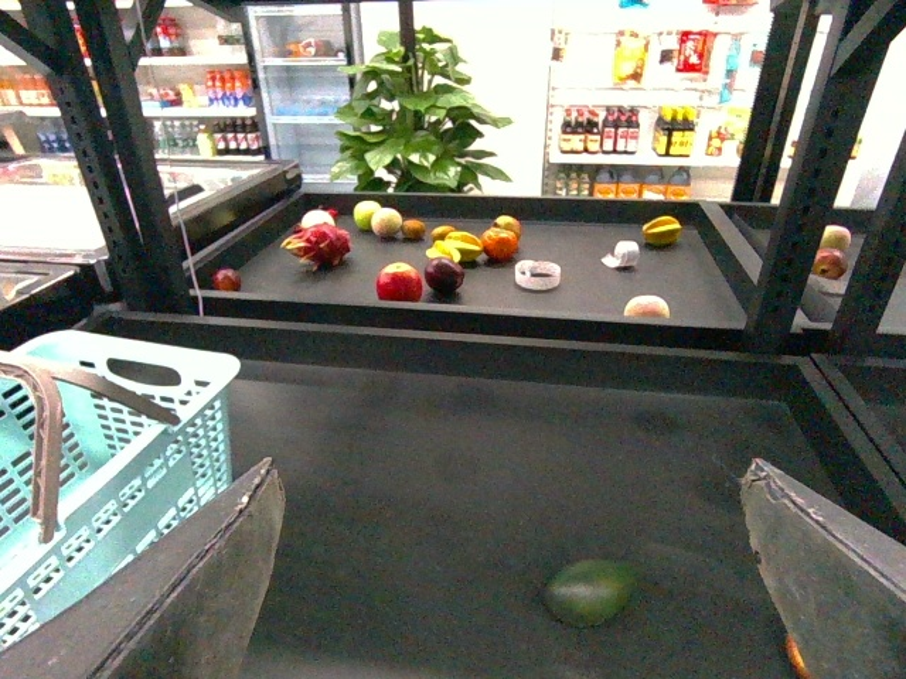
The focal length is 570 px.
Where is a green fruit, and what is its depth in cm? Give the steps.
Position in the image: (591, 592)
Opposite edges: (549, 612), (634, 569)
Size in pixels = sqrt((634 - 549)^2 + (612 - 569)^2) = 95 px
Physical size ≈ 9.5 cm
Depth = focal length * physical size / size in pixels = 570 * 9.5 / 95 = 57.0 cm
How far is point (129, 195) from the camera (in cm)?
94.0
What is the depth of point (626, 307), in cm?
103.4
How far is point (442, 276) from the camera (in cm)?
116.0
